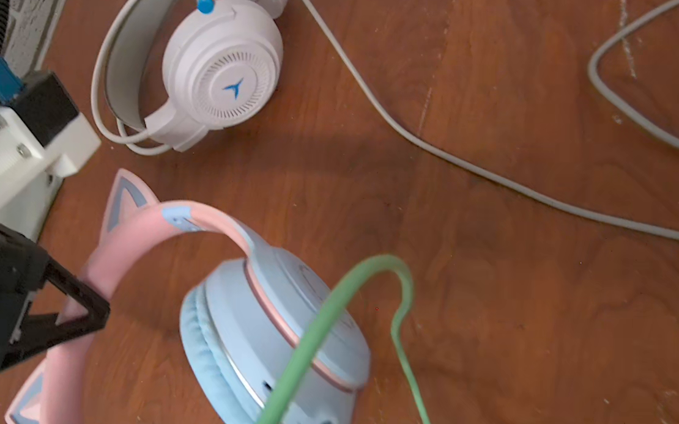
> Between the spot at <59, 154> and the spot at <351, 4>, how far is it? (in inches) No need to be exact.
approximately 11 inches
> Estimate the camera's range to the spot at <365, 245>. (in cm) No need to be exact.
approximately 31 centimetres
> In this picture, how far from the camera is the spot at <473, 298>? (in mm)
approximately 286 millimetres
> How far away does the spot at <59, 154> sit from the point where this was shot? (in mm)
approximately 194 millimetres
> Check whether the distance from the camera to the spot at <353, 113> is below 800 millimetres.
yes
